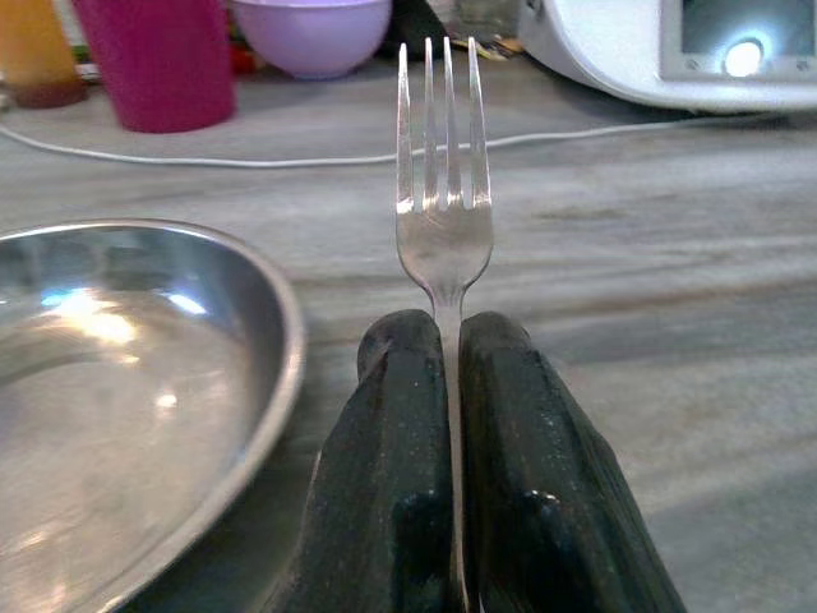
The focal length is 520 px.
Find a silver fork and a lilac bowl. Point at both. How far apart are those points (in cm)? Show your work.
Silver fork: at (443, 236), depth ≈ 12.2 cm
Lilac bowl: at (315, 38), depth ≈ 40.1 cm
Offset in the image plane ≈ 20.4 cm
Depth offset = 40.1 - 12.2 = 27.9 cm
Total distance = √(offset in the image plane² + depth offset²) = √(20.4² + 27.9²) = 34.6 cm
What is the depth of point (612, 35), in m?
0.342
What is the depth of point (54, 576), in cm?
11.4
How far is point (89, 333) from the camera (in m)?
0.169
